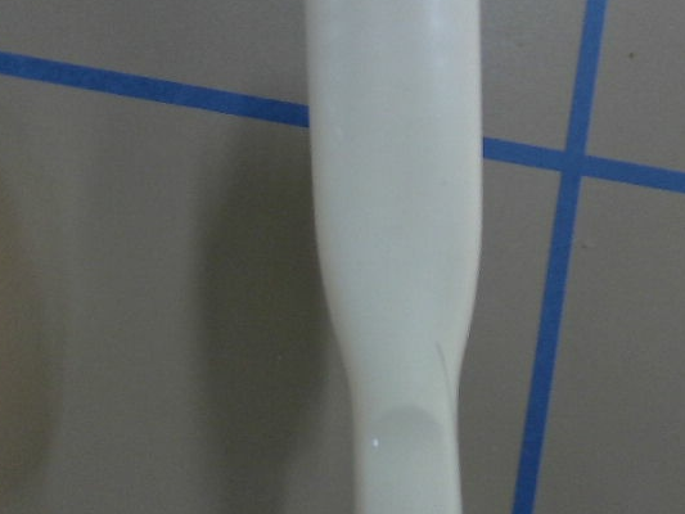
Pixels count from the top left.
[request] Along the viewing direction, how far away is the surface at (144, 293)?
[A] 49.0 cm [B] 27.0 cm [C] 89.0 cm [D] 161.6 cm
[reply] [B]
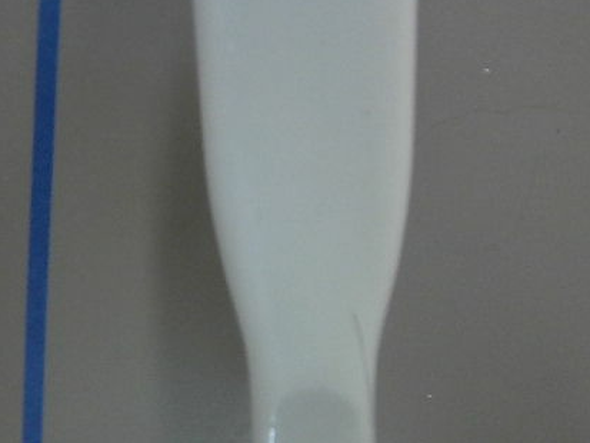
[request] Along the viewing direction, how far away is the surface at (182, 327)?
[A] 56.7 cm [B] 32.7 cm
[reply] [B]
